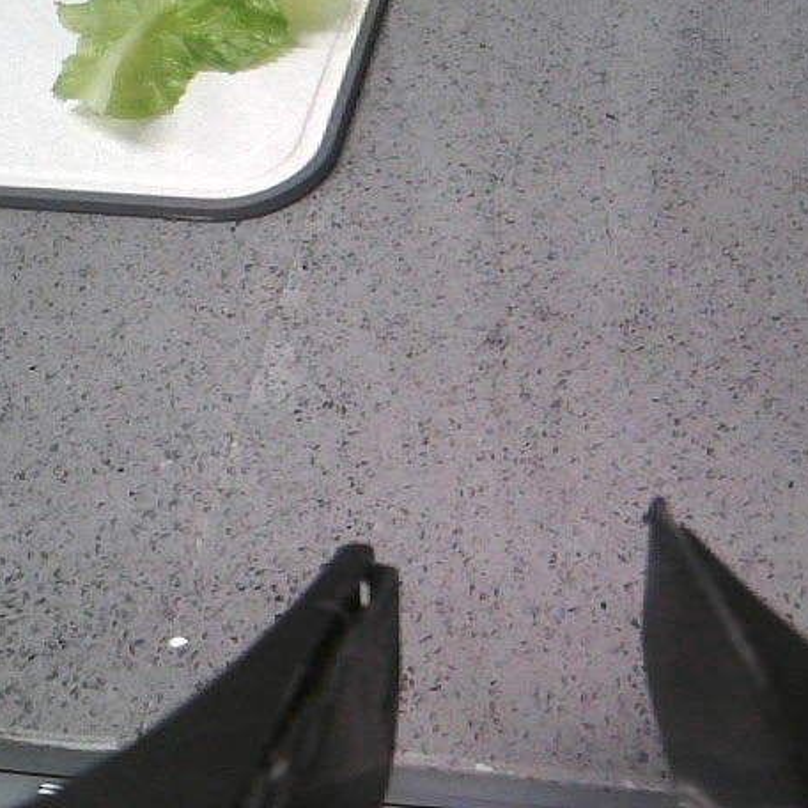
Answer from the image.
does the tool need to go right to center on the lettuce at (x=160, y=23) No
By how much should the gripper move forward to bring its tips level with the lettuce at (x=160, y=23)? Close to 32.9 centimeters.
